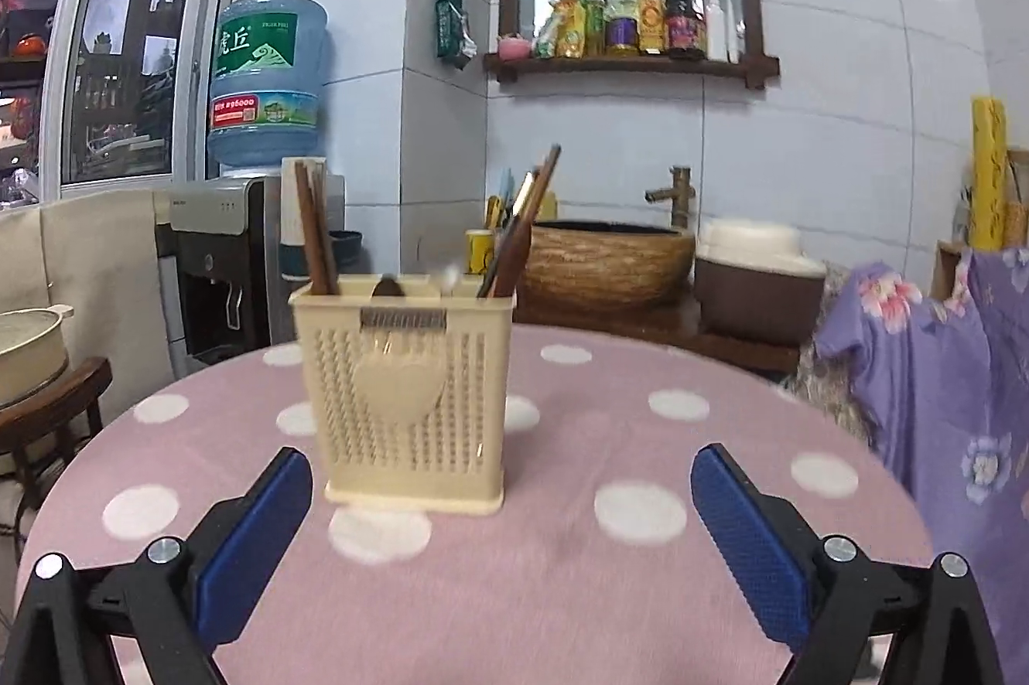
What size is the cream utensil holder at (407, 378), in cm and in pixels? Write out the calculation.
Actual span ≈ 16.9 cm
Edge pixels: (390, 508), (403, 276)
Apparent span = √((403 − 390)² + (508 − 276)²) = 232 px
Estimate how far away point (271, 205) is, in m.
0.82
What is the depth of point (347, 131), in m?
0.98
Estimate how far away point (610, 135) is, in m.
1.14
